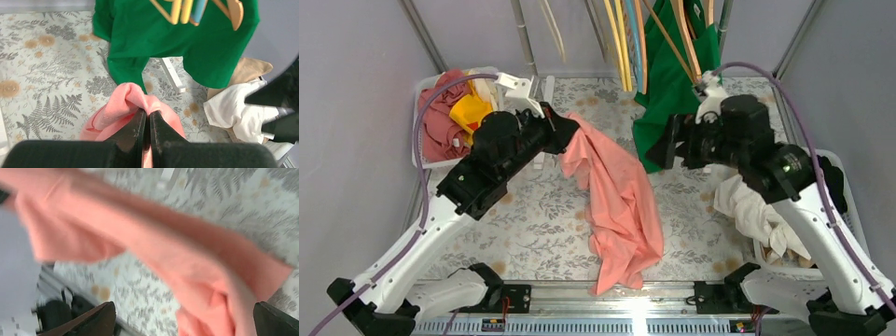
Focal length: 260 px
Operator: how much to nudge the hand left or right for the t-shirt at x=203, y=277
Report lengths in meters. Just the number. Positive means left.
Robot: -0.020
